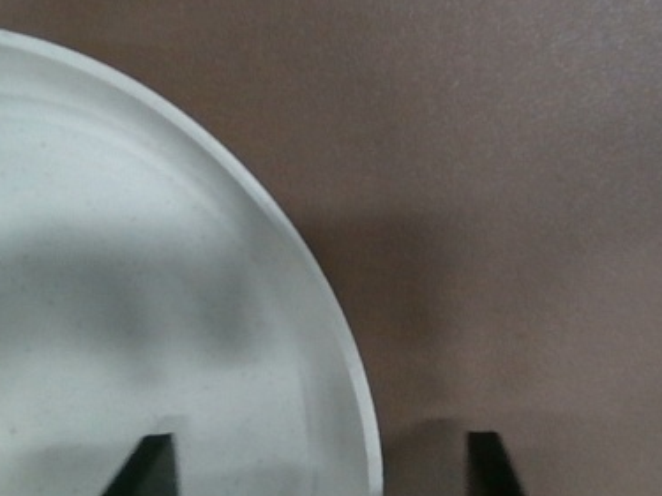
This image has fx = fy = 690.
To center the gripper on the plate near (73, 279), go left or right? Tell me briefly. With the gripper as reference, the plate near (73, 279) sits to the left.
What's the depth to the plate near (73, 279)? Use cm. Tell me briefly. The depth of the plate near (73, 279) is 16.6 cm.
